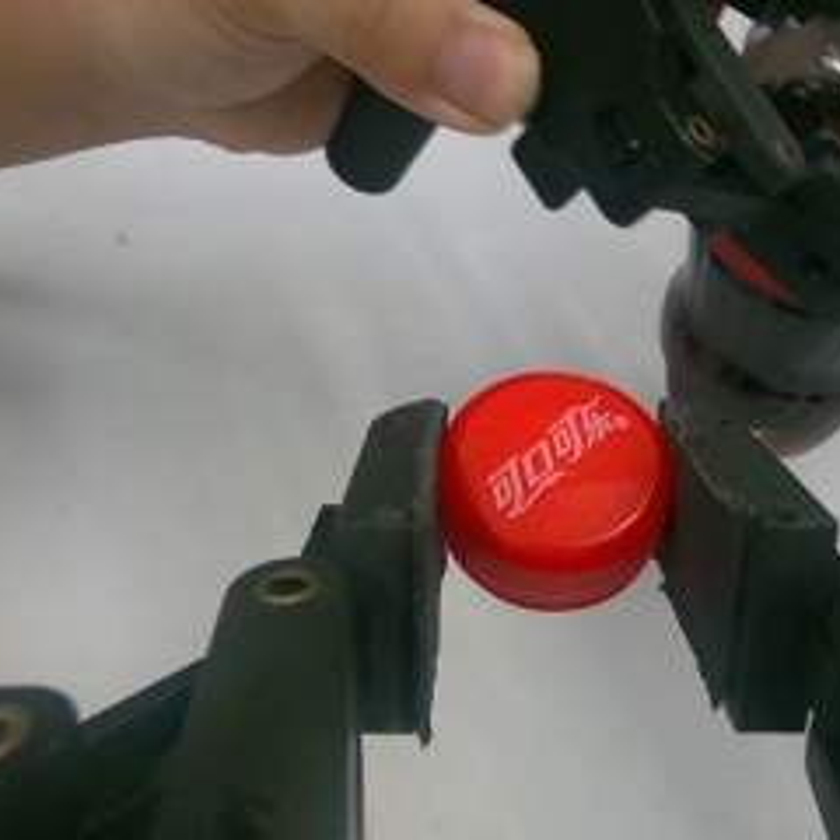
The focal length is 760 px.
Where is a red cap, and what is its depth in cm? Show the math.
Position in the image: (554, 484)
Opposite edges: (556, 372), (556, 610)
Span in pixels = 610 - 372 = 238 px
Actual span ≈ 2.8 cm
Distance = focal length × actual span / span in pixels = 760 × 2.8 / 238 = 8.9 cm
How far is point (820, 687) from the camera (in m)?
0.074
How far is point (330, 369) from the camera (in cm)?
30.0
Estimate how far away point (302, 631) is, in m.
0.063
